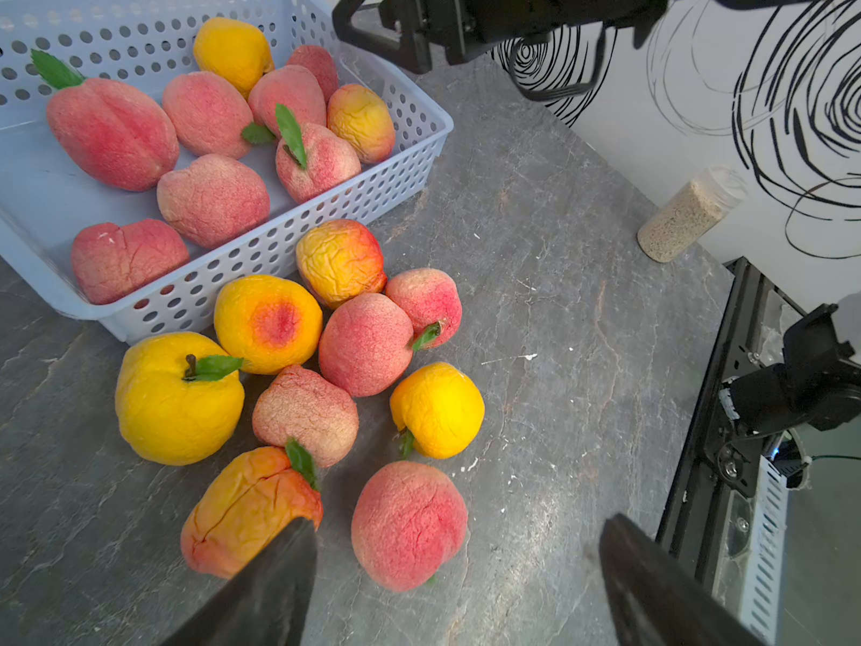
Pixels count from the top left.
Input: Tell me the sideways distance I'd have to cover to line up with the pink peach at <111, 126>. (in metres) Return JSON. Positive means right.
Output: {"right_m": -0.253}
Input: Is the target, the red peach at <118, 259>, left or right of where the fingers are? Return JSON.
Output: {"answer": "left"}
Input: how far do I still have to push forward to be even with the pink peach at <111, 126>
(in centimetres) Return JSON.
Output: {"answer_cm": 23.5}
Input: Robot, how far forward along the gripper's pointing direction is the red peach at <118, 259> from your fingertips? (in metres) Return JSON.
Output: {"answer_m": 0.163}
